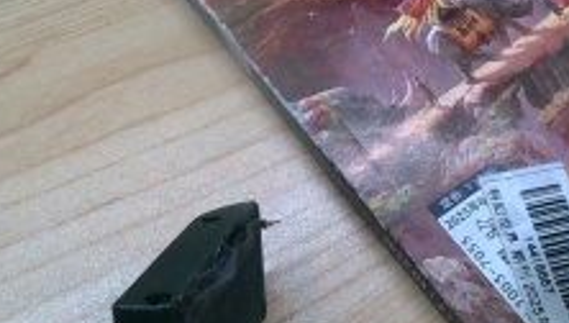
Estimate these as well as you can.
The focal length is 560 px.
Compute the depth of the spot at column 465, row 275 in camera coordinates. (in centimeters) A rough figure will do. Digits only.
10
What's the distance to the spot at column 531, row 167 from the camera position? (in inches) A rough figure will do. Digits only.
4
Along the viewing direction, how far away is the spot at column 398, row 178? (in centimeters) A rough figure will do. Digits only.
11
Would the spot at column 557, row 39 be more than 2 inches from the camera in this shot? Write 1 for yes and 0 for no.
1
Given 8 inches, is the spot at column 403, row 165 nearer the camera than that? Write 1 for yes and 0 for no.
1
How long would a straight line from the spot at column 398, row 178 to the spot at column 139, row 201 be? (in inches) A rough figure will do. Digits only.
2
